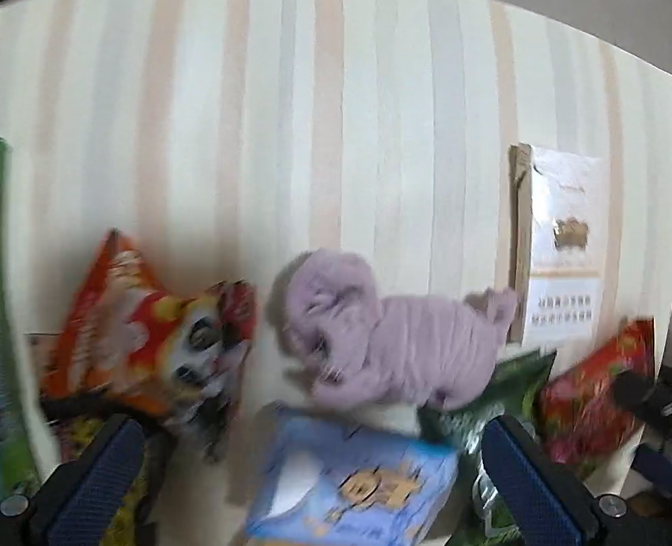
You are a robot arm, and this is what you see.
> In terms of depth, which comes first from the camera: the surface at <91, 369> or the flat white-and-brown package?
The surface at <91, 369>.
> Can you tell how far the striped table at <241, 109> is from the camera?
15.6cm.
> whether the surface at <569, 302> is farther from the viewer than the surface at <275, 99>
Return a boolean.
True
> How far does the camera sit from the blue tissue pack?
18.3cm.
> Estimate the camera's range to the red bag at <598, 398>.
19.5cm.
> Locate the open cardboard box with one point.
I can't find the open cardboard box in this picture.
> Estimate how far from the lens the surface at <163, 524> is.
17.5cm.
